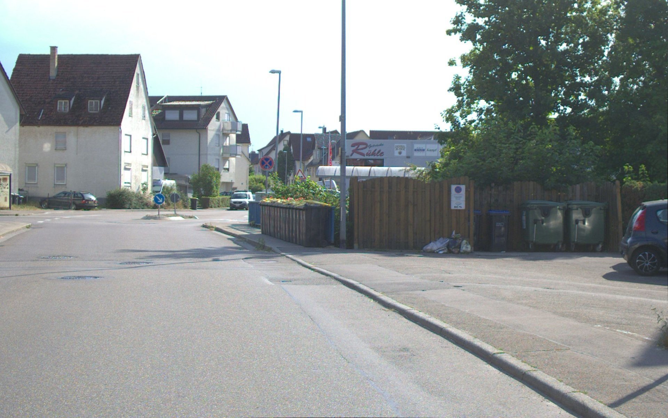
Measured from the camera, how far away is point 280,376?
10242 millimetres

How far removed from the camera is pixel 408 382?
1000 centimetres

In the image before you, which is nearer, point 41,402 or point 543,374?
point 41,402

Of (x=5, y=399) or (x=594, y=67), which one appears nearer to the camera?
(x=5, y=399)

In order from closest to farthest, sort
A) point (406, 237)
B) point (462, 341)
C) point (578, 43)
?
point (462, 341)
point (406, 237)
point (578, 43)

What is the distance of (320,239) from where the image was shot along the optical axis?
29.4 metres

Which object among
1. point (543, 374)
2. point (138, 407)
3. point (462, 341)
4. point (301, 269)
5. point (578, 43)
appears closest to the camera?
point (138, 407)

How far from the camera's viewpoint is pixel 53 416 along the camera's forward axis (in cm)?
859

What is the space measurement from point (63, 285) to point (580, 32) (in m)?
29.8

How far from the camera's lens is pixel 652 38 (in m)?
39.9

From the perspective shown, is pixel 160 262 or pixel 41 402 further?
pixel 160 262

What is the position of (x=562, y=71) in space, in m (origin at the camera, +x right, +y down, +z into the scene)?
(7.98, -4.59, 41.21)

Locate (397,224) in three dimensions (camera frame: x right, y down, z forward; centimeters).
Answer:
(163, 49, 2964)

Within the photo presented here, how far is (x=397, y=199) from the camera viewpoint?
2963cm

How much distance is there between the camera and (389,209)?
29638 mm

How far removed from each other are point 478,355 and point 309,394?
8.10 ft

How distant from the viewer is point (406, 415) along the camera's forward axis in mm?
8616

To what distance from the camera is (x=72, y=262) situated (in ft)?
80.4

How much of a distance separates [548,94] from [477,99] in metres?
3.29

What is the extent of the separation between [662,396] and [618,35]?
110 ft

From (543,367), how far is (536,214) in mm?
21212

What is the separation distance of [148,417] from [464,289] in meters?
9.58

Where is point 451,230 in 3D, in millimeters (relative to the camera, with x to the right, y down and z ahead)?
(2991, 627, 29684)
